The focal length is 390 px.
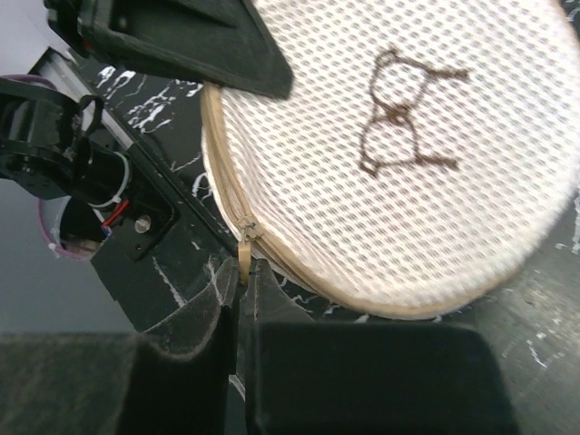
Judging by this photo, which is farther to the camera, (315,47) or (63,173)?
(63,173)

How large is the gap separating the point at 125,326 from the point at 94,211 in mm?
145

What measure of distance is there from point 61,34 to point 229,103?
68 millimetres

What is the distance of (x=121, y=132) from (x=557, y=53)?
1.411 feet

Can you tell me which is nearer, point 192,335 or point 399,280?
point 192,335

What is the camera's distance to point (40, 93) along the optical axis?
1.034 feet

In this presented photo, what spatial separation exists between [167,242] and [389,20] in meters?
0.292

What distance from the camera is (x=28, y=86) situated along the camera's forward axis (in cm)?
31.2

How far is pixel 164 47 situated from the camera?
151 mm

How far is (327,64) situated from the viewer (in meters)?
0.173

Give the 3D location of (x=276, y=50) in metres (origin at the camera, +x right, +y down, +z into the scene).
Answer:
(-0.006, -0.071, 0.168)

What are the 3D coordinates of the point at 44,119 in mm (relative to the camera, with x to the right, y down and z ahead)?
(-204, -81, 313)

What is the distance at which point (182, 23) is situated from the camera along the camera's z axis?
155 millimetres

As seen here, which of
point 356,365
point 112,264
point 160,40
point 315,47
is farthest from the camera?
point 112,264

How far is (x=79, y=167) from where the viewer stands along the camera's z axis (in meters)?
0.354

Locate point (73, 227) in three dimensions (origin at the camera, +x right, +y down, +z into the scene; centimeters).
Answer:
(-25.3, 1.2, 44.4)

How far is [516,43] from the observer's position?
16.3 centimetres

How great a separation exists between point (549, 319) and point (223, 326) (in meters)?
0.243

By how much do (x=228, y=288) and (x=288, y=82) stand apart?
0.337 feet

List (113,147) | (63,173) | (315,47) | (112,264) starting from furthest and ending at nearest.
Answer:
(113,147) → (112,264) → (63,173) → (315,47)

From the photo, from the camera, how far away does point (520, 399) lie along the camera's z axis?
242mm

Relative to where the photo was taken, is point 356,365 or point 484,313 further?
point 484,313

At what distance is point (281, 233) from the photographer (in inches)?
6.16
